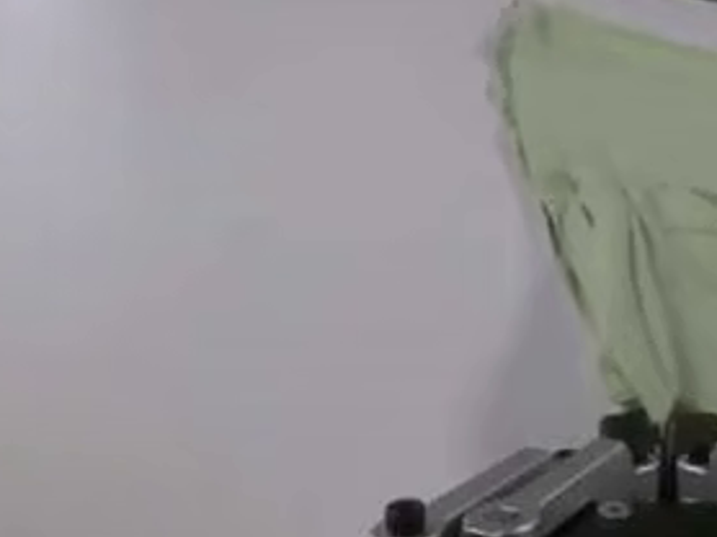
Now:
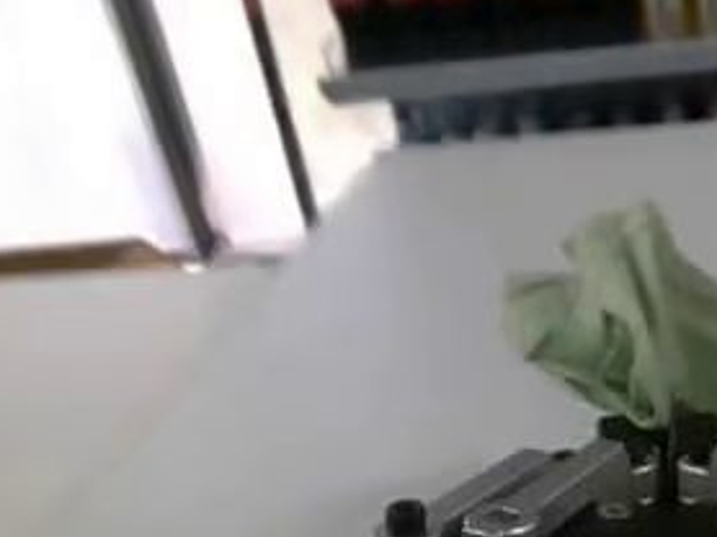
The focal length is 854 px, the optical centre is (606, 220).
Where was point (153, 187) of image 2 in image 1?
out of view
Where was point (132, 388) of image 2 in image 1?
out of view
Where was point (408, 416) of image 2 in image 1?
out of view
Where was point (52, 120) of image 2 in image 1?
out of view
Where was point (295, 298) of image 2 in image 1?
out of view
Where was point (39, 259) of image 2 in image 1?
out of view
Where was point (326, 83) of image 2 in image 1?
out of view
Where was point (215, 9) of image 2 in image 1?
out of view
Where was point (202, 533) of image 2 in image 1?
out of view
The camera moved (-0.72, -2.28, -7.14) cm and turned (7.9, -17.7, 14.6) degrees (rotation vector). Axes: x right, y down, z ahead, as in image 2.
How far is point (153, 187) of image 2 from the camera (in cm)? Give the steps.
In image 1: out of view, so can't triangulate
Depth by eye ≈ 201.2 cm
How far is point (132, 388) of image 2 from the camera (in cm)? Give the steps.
In image 1: out of view, so can't triangulate
Depth by eye ≈ 42.0 cm
